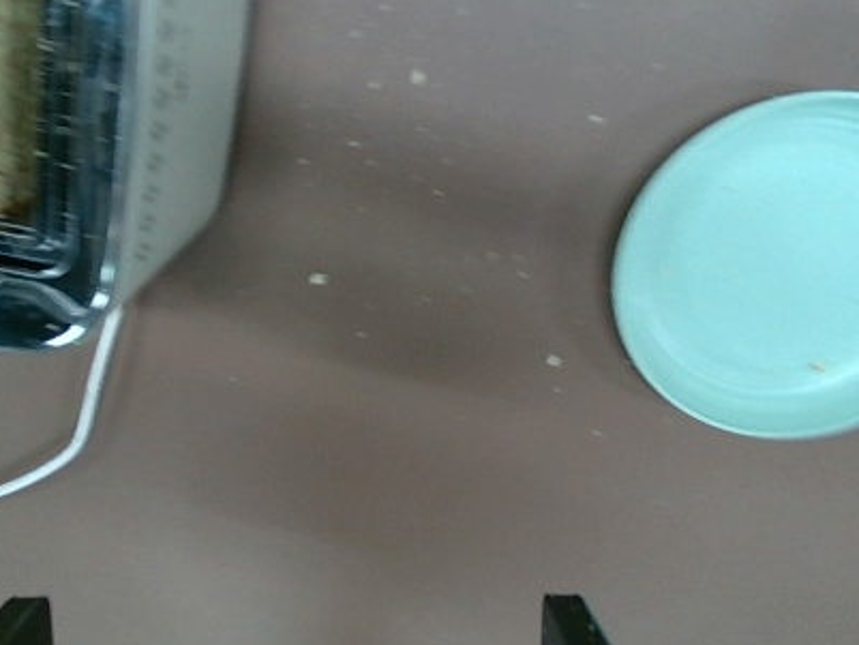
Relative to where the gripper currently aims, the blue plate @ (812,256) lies 265 mm right and 60 mm up.
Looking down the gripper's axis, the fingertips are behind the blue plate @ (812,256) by 299 mm.
